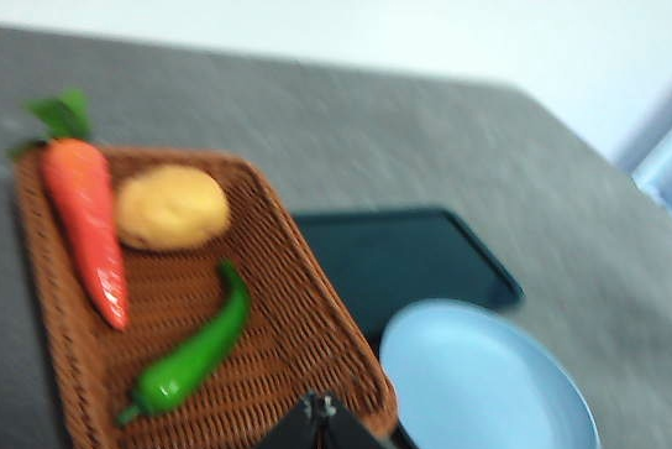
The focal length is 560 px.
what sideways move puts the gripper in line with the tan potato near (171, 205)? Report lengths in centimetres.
Should be 11.1 cm to the left.
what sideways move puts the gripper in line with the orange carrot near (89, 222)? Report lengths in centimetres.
Should be 15.8 cm to the left.
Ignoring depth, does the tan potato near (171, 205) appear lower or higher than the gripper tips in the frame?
In the frame, the tan potato near (171, 205) appears higher than the gripper tips.
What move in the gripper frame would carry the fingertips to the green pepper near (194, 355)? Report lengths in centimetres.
Move the gripper 8.1 cm to the left, 9.1 cm down and 21.4 cm forward.
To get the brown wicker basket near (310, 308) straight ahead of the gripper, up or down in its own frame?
Move down.
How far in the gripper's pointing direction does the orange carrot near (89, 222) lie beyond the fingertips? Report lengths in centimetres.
About 26.6 cm along the axis.
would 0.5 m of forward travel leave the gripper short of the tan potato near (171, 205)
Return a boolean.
false
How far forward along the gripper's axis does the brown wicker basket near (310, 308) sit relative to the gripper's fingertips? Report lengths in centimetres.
Approx. 27.7 cm.
